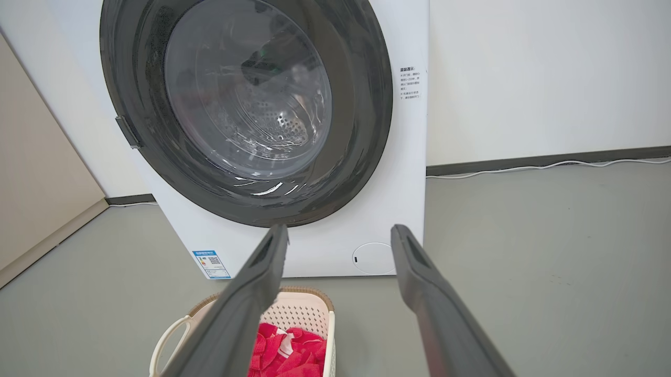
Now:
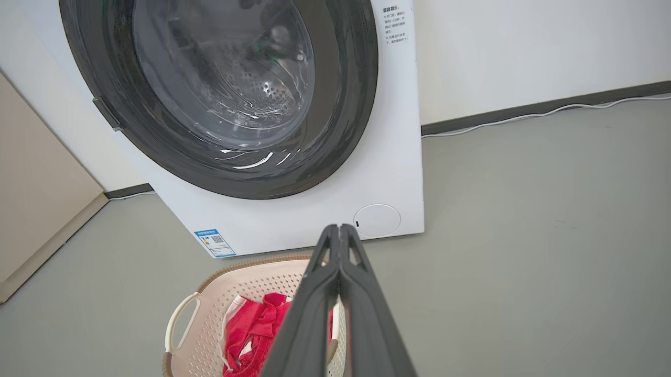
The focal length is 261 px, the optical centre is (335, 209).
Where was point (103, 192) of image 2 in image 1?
[104, 198]
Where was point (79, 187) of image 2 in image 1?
[82, 190]
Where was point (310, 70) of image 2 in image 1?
[326, 111]
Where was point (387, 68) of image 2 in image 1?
[399, 119]
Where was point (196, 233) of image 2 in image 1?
[194, 253]
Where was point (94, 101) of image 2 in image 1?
[117, 119]
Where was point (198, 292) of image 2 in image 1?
[189, 315]
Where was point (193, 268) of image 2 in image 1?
[186, 288]
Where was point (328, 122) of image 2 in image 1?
[339, 162]
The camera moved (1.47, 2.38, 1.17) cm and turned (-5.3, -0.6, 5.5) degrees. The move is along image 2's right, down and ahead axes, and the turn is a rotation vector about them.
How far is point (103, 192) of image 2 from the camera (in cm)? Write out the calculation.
In image 1: (104, 198)
Lens distortion: small
With the camera's turn undone = (104, 198) rotated by (5.3, 0.6, -5.5) degrees = (107, 196)
Disparity in x = 107 - 103 = 4 px, too small to triangulate
Depth ~ 143.5 cm
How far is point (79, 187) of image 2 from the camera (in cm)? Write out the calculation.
In image 1: (82, 190)
Lens distortion: small
With the camera's turn undone = (82, 190) rotated by (5.3, 0.6, -5.5) degrees = (84, 190)
Disparity in x = 84 - 79 = 5 px, too small to triangulate
Depth ~ 132.0 cm
